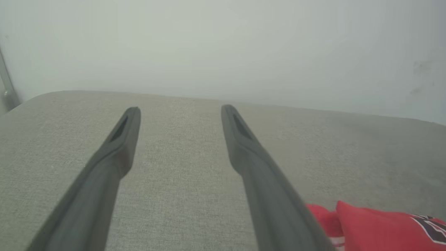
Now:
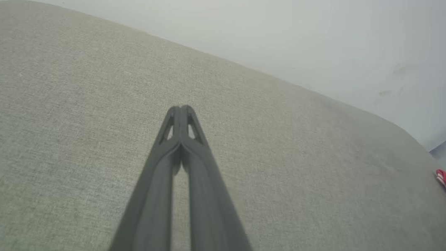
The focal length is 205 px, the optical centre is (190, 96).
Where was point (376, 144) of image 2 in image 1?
[412, 157]
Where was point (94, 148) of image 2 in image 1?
[117, 226]
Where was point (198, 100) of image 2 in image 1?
[208, 155]
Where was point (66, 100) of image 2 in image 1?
hidden
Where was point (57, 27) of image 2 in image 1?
[79, 113]
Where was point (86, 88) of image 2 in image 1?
hidden
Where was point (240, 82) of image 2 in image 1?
[250, 124]
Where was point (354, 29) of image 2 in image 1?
[356, 39]
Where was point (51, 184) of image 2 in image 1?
out of view
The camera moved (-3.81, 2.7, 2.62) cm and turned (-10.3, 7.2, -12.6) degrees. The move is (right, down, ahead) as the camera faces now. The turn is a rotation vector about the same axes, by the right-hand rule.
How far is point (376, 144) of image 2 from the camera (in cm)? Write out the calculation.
Same point in image 1: (412, 157)
Lens distortion: too large to triangulate
Depth ≈ 38.8 cm
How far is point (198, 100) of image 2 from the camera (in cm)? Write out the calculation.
Same point in image 1: (208, 155)
Lens distortion: small
Without the rotation = (208, 155) rotated by (10.3, -7.2, 12.6) degrees = (173, 117)
Parallax in x = 173 - 198 = -25 px
Pixels from centre = 173 - 190 = -17 px
Depth = (focal length · move right - pixels from centre · move ahead) / parallax = (205 · (-3.81) - (-17) · 2.62) / (-25) = (-781.05 - (-44.54)) / (-25) = -736.51 / (-25) = 29.5 cm
